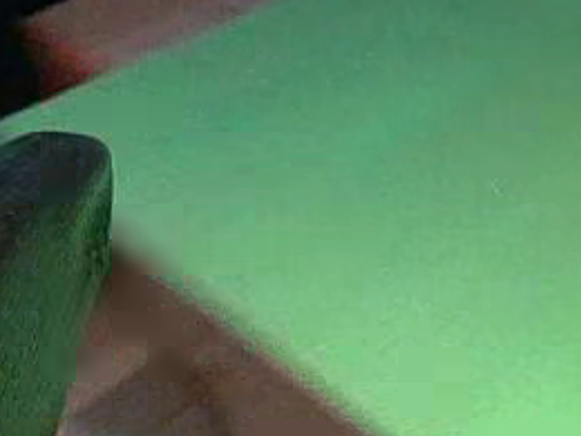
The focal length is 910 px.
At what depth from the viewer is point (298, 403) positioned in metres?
0.446

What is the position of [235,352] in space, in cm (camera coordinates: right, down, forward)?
(-2.7, 6.6, 46.8)

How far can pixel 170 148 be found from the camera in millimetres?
540

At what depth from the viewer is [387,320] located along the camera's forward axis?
429mm

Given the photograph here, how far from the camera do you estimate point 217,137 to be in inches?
21.55

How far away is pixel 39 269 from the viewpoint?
8.2 cm

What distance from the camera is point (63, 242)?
88 millimetres

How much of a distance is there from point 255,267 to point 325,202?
59 millimetres

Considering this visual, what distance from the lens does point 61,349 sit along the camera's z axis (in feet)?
0.298

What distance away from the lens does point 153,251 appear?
47.8 centimetres

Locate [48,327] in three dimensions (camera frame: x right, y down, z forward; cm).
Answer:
(-2.2, 1.0, 8.6)

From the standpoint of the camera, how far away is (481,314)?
1.406 feet

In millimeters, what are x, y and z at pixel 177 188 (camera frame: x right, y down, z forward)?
(-62, -16, 512)
